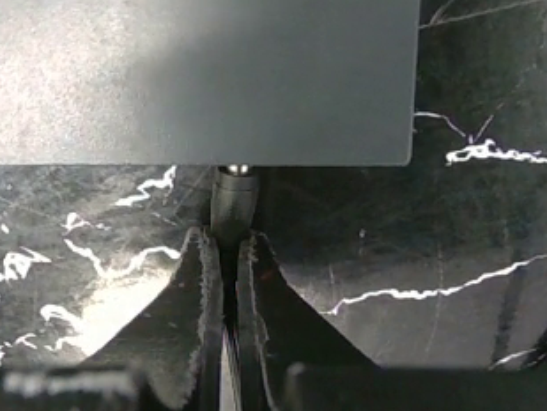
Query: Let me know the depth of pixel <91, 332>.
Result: 0.161 meters
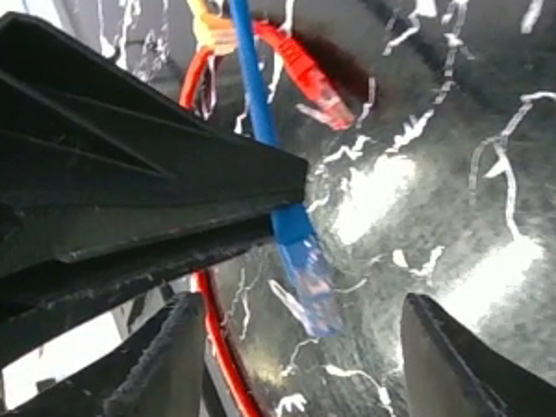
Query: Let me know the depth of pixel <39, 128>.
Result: 0.160 meters
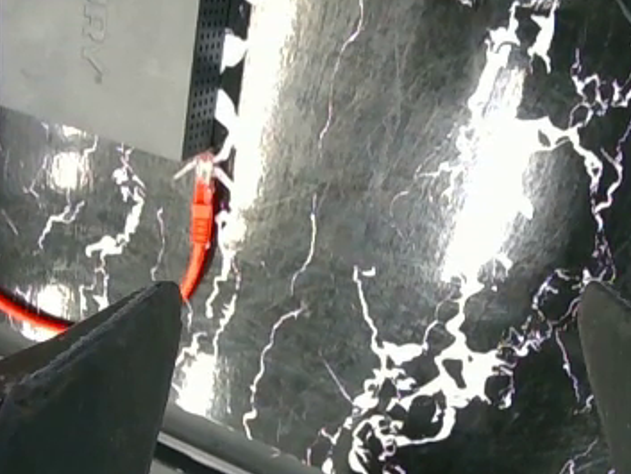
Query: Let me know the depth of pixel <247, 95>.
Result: 0.320 meters
